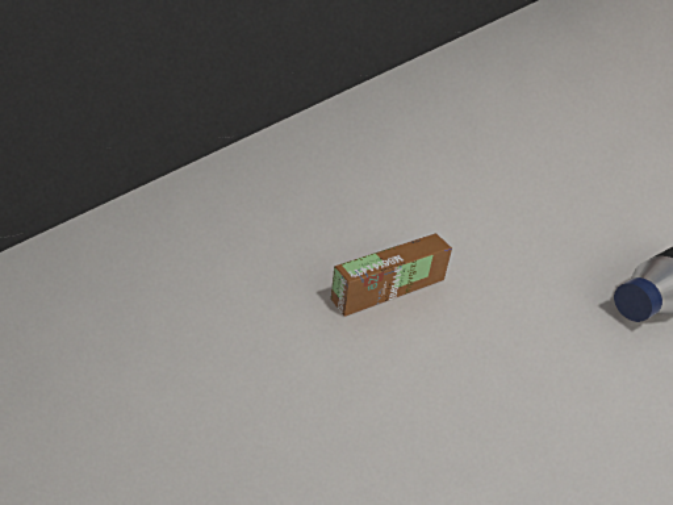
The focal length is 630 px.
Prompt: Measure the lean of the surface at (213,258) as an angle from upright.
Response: 90°.

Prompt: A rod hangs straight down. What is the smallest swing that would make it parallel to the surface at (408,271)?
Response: 0°.

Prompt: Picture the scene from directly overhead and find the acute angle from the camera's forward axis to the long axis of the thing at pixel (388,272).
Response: 56°.

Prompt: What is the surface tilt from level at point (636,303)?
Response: 90°.

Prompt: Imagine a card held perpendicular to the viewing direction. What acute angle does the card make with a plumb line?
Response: 40°.

